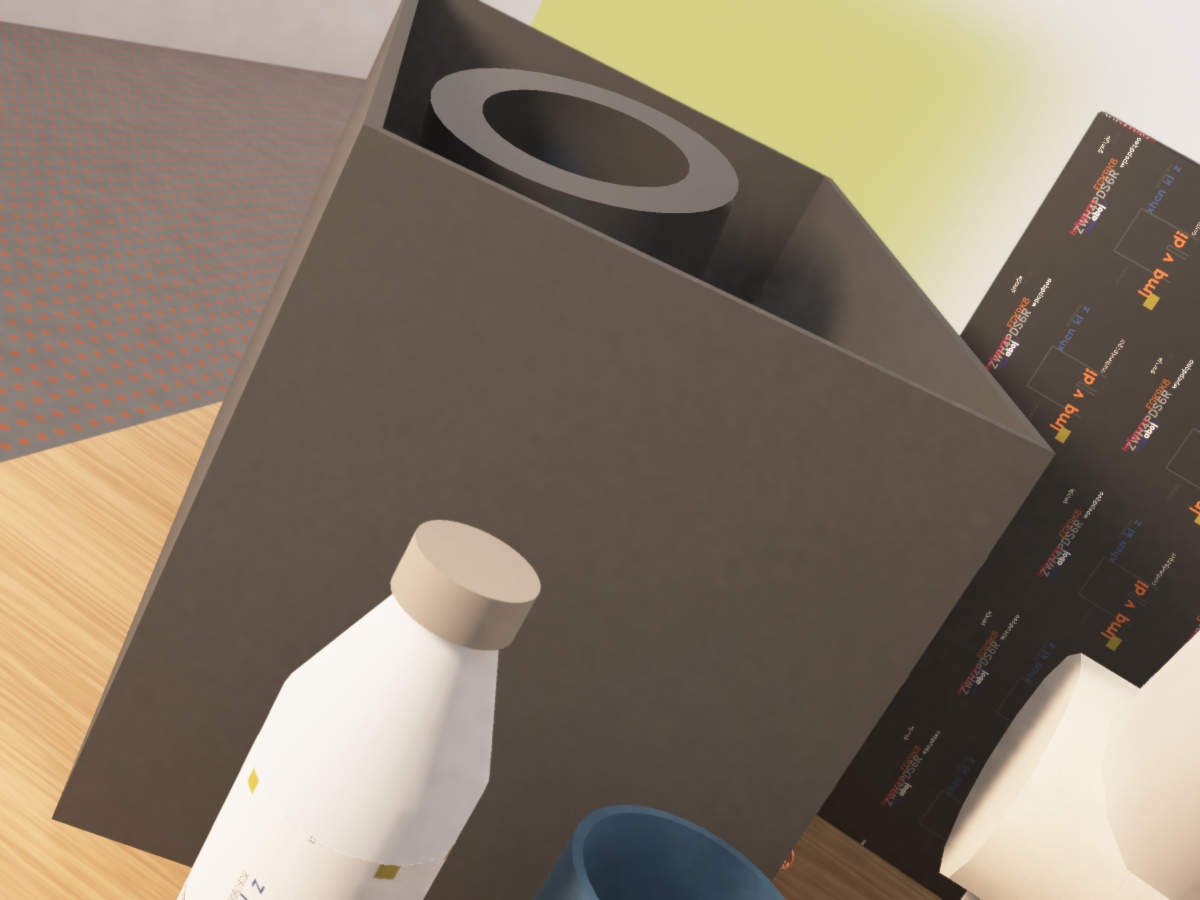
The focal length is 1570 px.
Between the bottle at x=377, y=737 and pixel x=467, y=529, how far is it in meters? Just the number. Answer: 0.050
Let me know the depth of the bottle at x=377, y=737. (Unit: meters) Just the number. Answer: 0.335
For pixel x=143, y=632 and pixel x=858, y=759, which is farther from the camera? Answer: pixel x=858, y=759
